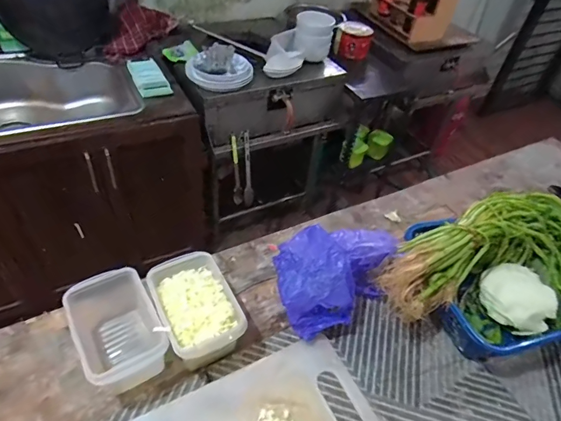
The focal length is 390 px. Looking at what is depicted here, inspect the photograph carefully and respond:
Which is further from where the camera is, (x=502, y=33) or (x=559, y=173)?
(x=502, y=33)

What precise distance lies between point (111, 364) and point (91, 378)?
112 mm

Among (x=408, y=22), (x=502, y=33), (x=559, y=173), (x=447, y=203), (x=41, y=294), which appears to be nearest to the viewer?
(x=447, y=203)

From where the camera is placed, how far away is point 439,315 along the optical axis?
677mm

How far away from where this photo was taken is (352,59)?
1607 mm

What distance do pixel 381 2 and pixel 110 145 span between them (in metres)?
1.269

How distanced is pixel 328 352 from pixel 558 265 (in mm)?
454

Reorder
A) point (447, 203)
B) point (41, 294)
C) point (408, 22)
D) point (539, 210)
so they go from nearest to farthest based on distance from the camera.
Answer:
point (539, 210), point (447, 203), point (41, 294), point (408, 22)

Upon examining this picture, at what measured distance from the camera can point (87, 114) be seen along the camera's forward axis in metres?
1.506

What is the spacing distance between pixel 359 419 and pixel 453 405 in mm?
150

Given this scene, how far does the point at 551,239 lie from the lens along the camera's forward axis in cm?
70.4

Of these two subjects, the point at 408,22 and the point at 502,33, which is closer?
the point at 408,22

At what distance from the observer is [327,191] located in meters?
1.903

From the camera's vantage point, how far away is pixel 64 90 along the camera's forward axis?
1.441 metres

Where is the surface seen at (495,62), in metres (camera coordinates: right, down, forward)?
(1.111, -0.766, 2.026)

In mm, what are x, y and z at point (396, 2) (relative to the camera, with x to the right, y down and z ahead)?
(475, -851, 1600)

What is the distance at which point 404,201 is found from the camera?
0.891 meters

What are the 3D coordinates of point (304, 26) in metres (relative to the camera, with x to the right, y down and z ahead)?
(0.087, -0.654, 1.387)

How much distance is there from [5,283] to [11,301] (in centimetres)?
7.0

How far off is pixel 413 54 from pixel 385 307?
4.595 ft

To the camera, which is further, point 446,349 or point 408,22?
point 408,22

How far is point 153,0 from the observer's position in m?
1.474

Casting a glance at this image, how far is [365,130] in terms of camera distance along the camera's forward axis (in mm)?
1683
